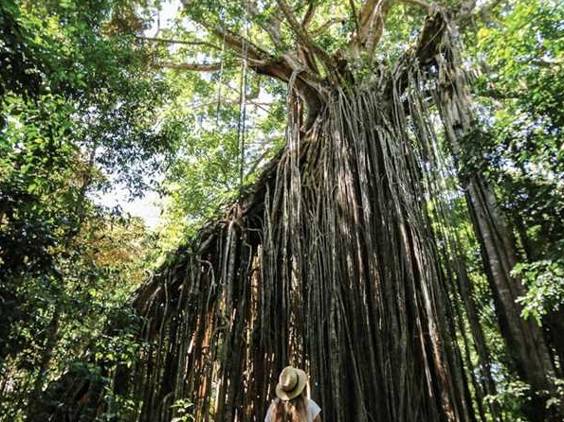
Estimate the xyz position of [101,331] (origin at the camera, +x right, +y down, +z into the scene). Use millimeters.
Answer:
(-1605, 1073, 3933)

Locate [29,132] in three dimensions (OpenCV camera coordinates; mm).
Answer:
(-2073, -644, 3572)

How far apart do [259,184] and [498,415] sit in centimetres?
321

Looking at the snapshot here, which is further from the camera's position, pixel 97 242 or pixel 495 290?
pixel 97 242

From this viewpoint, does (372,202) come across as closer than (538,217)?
No

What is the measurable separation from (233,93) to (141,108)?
3.99 meters

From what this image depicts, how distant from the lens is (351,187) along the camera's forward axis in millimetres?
4514

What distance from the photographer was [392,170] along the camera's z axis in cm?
452

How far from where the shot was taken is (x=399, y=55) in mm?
6481

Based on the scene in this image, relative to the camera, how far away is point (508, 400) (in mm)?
3806

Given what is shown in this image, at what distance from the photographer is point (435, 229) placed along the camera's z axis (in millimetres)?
4430

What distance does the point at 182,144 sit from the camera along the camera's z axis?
22.4 feet

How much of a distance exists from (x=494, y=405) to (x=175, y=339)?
2795 mm

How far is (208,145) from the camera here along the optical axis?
7.15 m

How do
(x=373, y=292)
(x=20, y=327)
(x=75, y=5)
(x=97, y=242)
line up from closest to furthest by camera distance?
(x=20, y=327) → (x=373, y=292) → (x=75, y=5) → (x=97, y=242)

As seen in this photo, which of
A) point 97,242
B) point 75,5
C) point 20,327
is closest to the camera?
point 20,327

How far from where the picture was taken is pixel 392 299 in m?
3.78

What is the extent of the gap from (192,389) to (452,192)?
310 centimetres

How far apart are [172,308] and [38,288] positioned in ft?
4.47

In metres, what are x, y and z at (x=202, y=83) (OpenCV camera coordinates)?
(-1.49, -2.38, 8.11)

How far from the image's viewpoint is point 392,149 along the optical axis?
4.66 meters

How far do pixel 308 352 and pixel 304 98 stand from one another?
3417 millimetres

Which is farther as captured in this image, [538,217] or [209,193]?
[209,193]
